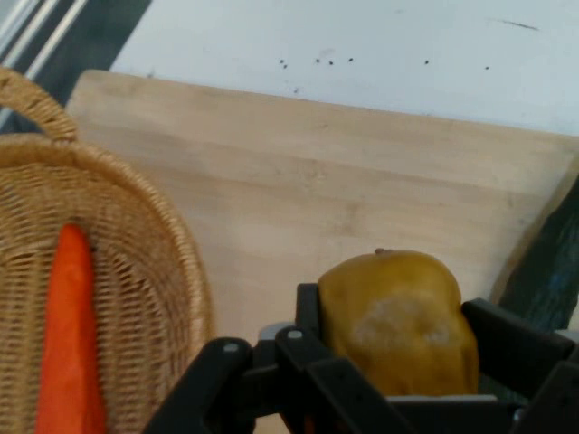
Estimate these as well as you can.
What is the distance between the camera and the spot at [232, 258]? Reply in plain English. Roughly 36.0 centimeters from the viewpoint.
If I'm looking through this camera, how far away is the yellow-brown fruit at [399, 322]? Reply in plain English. About 15.1 centimeters.
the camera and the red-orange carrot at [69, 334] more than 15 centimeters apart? Yes.
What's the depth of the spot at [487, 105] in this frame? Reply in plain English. Somewhere near 38.3 centimeters.
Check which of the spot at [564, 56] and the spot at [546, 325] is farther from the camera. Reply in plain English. The spot at [564, 56] sits farther back.
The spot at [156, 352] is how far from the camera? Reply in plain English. I'd estimate 33.3 centimeters.
